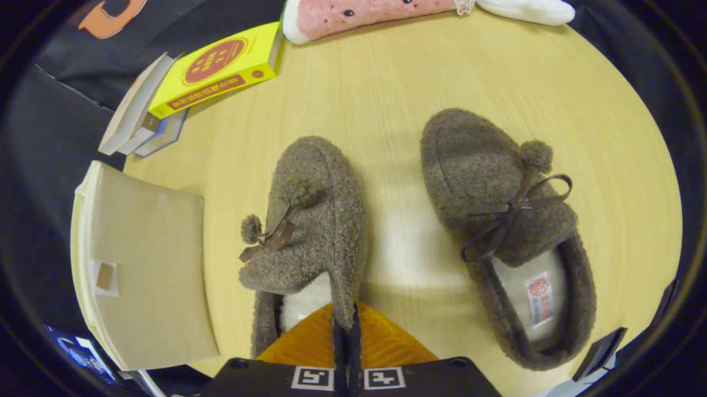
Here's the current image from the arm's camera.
The surface at (478, 173) has a depth from the camera of 13.9cm.
The estimated distance from the table near (393, 89) to the yellow carton near (221, 70) is 27.8cm.
The camera is separated from the table near (393, 89) by 24.9cm.
The Euclidean distance from the surface at (478, 173) to the surface at (536, 80) measures 23.0cm.
